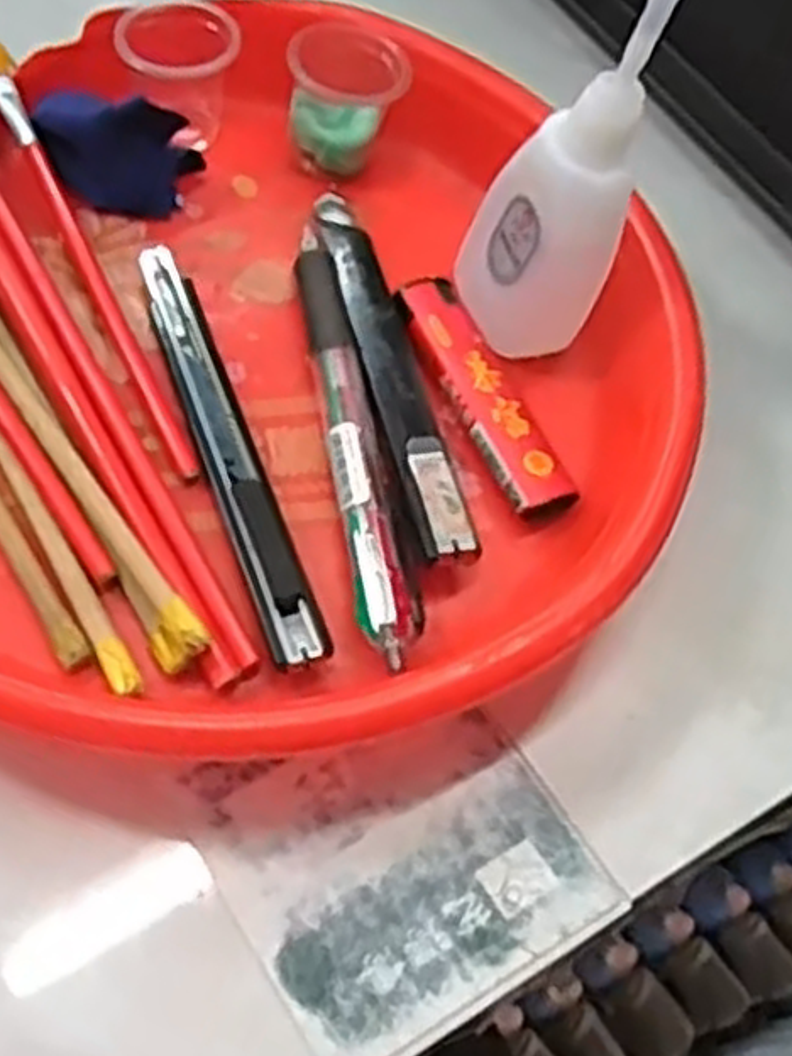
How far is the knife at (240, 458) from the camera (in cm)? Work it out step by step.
Edge pixels: (152, 247), (307, 666)
Physical span parallel to the image plane ≈ 12.1 cm
Apparent span = √((307 - 152)² + (666 - 247)²) = 447 px
Focal length ≈ 1190 px
Distance from the camera = focal length × physical span / apparent span = 1190 × 12.1 / 447 = 32.2 cm
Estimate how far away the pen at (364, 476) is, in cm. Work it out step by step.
Edge pixels: (300, 247), (402, 669)
Physical span parallel to the image plane ≈ 11.6 cm
Apparent span = √((402 - 300)² + (669 - 247)²) = 434 px
Distance from the camera = focal length × physical span / apparent span = 1190 × 11.6 / 434 = 31.8 cm
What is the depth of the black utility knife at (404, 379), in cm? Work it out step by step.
Edge pixels: (336, 196), (453, 559)
Physical span parallel to the image plane ≈ 10.7 cm
Apparent span = √((453 - 336)² + (559 - 196)²) = 381 px
Distance from the camera = focal length × physical span / apparent span = 1190 × 10.7 / 381 = 33.4 cm
